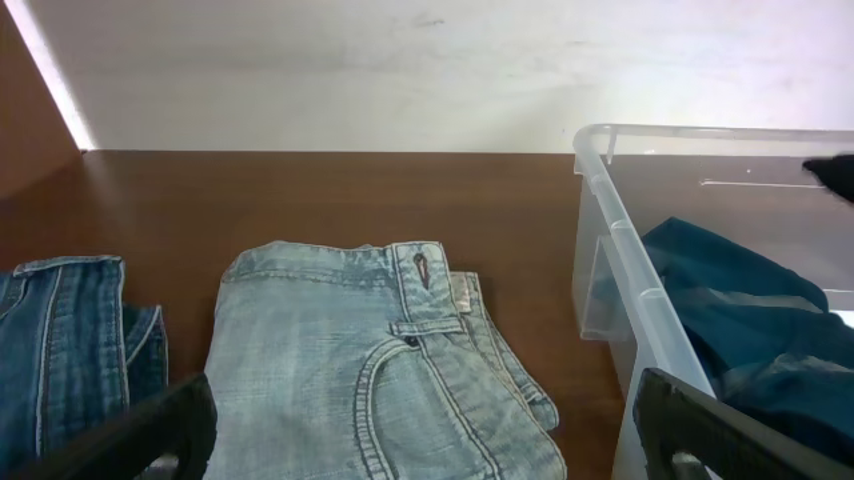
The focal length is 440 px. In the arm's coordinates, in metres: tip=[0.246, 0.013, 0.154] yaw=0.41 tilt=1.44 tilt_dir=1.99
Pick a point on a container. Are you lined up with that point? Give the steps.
Container: at (718, 178)
Where the gripper would land, going straight down: below the image
Error right in the image: about 0.216 m
Error up in the image: about 0.234 m
Image right, in the arm's axes = (cos(yaw), sin(yaw)) = (cos(0.41), sin(0.41)) = (0.917, 0.399)
Image up, in the arm's axes = (-sin(yaw), cos(yaw)) = (-0.399, 0.917)
Move = error right * image right + error up * image up = 0.216 * (0.917, 0.399) + 0.234 * (-0.399, 0.917) = (0.105, 0.301) m
Goal = tip + move = (0.246, 0.013) + (0.105, 0.301) = (0.351, 0.314) m
Length of the move = sqrt(0.105^2 + 0.301^2) = 0.319 m
Lined up (within 0.02 m)? 0.319 >= 0.02, so no
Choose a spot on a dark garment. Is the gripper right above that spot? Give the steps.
Dark garment: at (771, 342)
Where the gripper would land, going straight down: below the image
Error right in the image: about 0.181 m
Error up in the image: about 0.099 m
Image right, in the arm's axes = (cos(yaw), sin(yaw)) = (cos(0.41), sin(0.41)) = (0.917, 0.399)
Image up, in the arm's axes = (-sin(yaw), cos(yaw)) = (-0.399, 0.917)
Move = error right * image right + error up * image up = 0.181 * (0.917, 0.399) + 0.099 * (-0.399, 0.917) = (0.126, 0.163) m
Goal = tip + move = (0.246, 0.013) + (0.126, 0.163) = (0.372, 0.176) m
Length of the move = sqrt(0.126^2 + 0.163^2) = 0.206 m
Lined up (within 0.02 m)? 0.206 >= 0.02, so no
